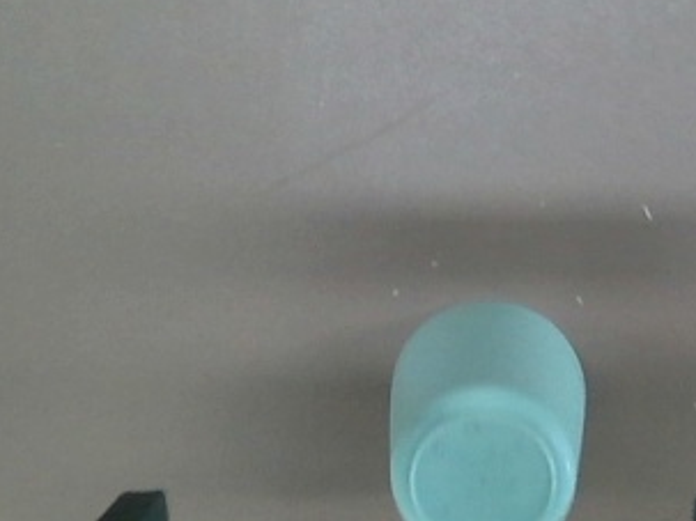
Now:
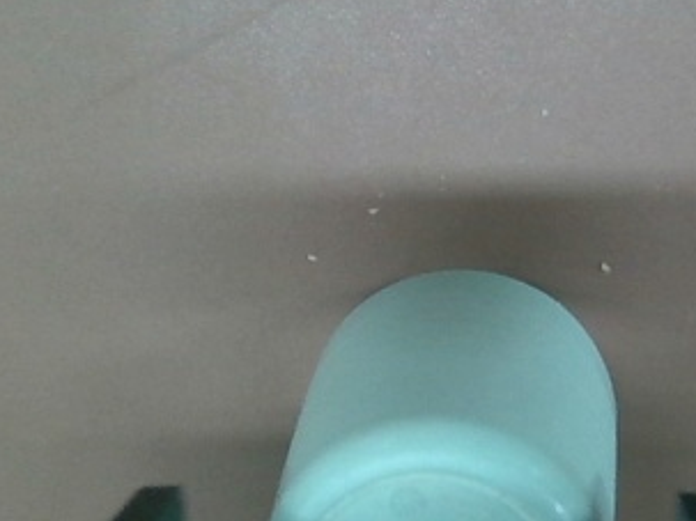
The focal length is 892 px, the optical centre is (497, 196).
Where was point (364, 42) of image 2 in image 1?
[430, 158]
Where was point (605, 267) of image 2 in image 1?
[578, 299]
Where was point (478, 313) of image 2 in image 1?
[502, 328]
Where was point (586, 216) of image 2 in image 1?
[568, 267]
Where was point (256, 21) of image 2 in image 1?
[362, 144]
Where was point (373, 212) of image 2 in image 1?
[434, 264]
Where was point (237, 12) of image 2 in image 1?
[351, 139]
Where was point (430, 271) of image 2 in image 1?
[470, 301]
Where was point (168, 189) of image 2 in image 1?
[305, 248]
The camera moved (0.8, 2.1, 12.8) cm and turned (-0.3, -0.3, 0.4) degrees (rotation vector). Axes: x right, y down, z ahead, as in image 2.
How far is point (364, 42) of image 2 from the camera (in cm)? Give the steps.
Same point in image 1: (430, 158)
Lens distortion: small
With the camera's turn undone = (430, 158) rotated by (0.3, 0.3, -0.4) degrees = (434, 154)
Parallax in y = 154 − 42 = 112 px
Pixels from centre = 154 − 196 = -42 px
Depth = (focal length × move down − pixels from centre × move ahead) ÷ parallax = (892 × 2.1 − (-42) × 12.8) ÷ 112 = (1873.2 − (-537.6)) ÷ 112 = 2410.8 ÷ 112 = 21.5 cm
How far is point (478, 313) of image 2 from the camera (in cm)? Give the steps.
Same point in image 1: (502, 328)
Lens distortion: small
With the camera's turn undone = (502, 328) rotated by (0.3, 0.3, -0.4) degrees = (508, 323)
Parallax in x = 508 − 478 = 30 px
Pixels from centre = 508 − 497 = 11 px
Depth = (focal length × move right − pixels from centre × move ahead) ÷ parallax = (892 × 0.8 − 11 × 12.8) ÷ 30 = (713.6 − 140.8) ÷ 30 = 572.8 ÷ 30 = 19.1 cm
